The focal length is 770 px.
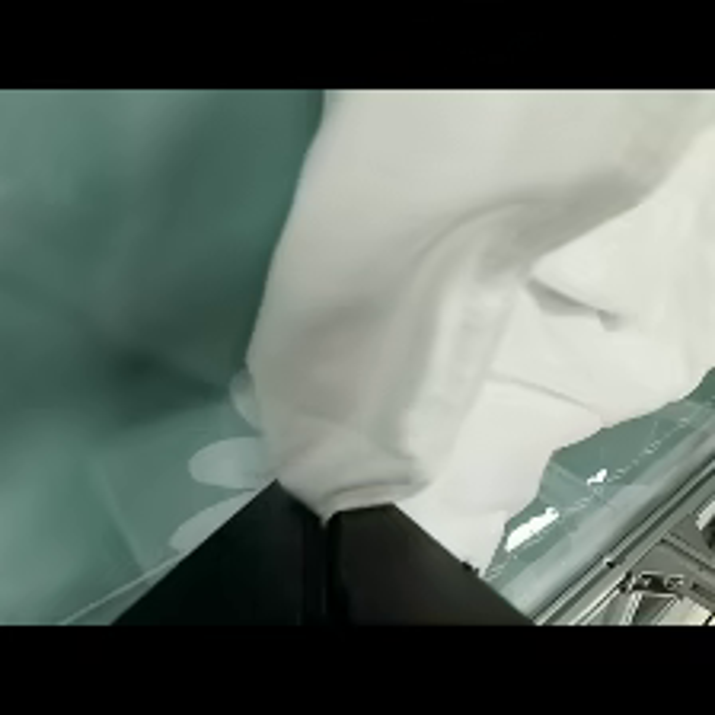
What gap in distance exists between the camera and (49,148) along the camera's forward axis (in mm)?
116

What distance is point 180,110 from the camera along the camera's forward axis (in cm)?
12.7

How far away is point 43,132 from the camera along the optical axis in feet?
0.375

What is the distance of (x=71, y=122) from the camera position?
0.116 m

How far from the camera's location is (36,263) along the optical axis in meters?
0.123

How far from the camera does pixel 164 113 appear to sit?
12.5 cm

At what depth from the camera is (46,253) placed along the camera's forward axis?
123 mm
